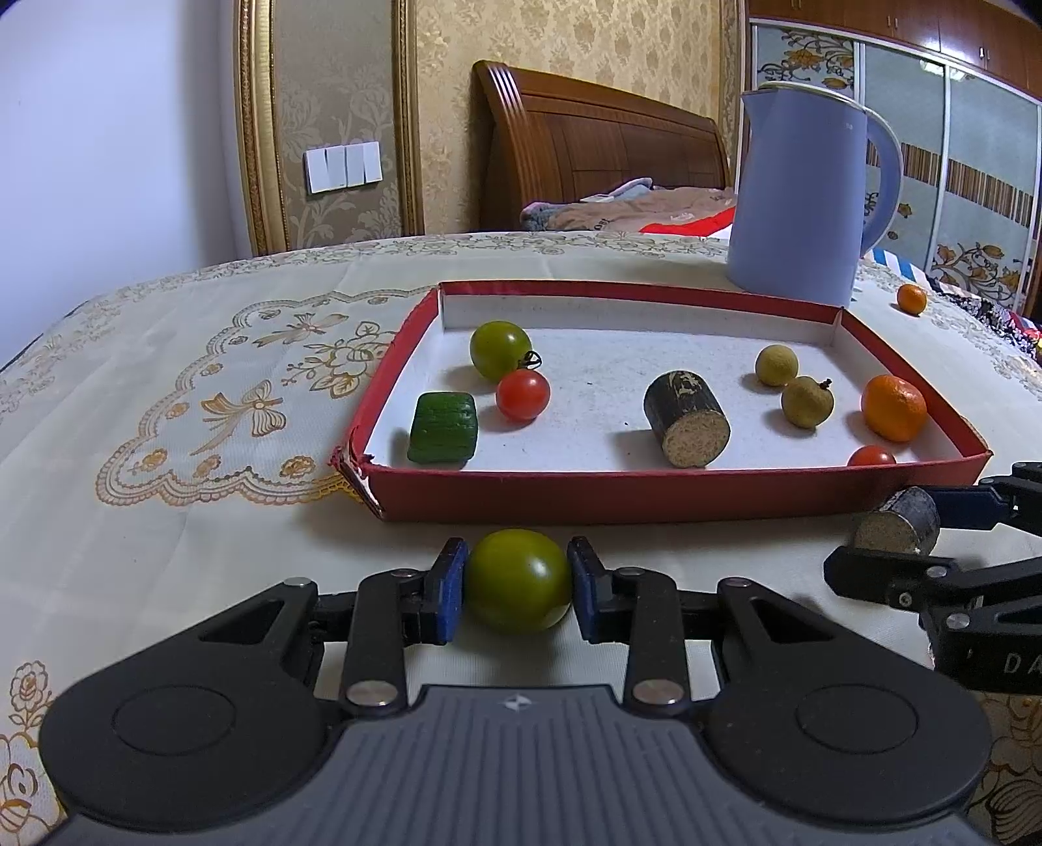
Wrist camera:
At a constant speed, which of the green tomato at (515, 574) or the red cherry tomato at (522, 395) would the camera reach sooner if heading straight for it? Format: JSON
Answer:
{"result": "the green tomato"}
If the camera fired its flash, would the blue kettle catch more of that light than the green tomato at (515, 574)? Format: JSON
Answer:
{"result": "no"}
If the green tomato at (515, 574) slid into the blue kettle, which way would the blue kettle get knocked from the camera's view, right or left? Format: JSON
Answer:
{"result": "right"}
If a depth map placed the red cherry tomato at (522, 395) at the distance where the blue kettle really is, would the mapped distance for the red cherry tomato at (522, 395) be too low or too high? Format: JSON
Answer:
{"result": "too high"}
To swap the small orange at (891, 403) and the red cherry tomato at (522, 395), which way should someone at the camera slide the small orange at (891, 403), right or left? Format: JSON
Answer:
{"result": "left"}
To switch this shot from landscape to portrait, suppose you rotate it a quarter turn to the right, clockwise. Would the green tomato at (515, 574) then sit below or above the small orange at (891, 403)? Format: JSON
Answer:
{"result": "above"}
